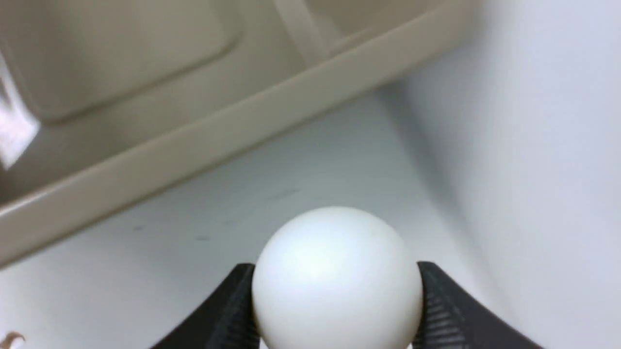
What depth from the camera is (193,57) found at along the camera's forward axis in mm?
210

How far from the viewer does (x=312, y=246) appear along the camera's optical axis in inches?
3.91

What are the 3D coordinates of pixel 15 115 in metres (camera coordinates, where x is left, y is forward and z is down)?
(0.131, 0.189, -0.029)

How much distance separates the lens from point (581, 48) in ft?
0.478

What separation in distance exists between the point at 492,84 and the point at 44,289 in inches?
8.20

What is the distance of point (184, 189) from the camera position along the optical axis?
0.671 feet

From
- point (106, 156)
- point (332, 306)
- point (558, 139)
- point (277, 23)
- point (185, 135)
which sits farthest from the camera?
point (277, 23)

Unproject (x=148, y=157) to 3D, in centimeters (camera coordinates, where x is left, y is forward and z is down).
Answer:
(4.3, 11.0, -0.6)

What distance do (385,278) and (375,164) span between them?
0.137 m

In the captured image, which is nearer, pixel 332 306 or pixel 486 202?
pixel 332 306

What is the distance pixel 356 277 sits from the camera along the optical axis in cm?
9.4

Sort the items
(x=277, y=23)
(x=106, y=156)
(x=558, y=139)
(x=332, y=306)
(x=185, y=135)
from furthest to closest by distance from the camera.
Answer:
1. (x=277, y=23)
2. (x=106, y=156)
3. (x=558, y=139)
4. (x=185, y=135)
5. (x=332, y=306)

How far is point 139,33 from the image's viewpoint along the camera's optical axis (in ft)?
0.673

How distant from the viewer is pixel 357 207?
0.738 ft

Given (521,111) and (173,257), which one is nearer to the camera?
(521,111)

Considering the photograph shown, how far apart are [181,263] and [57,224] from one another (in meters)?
0.095

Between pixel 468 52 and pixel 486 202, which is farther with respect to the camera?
pixel 486 202

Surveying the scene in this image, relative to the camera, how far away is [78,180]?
0.106 meters

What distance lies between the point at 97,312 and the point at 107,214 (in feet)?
0.326

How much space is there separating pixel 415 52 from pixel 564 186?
0.309 ft

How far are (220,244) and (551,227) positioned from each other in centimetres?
15.0

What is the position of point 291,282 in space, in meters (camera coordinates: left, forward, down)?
(0.006, 0.096, 0.022)

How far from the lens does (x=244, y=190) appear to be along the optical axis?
211 mm
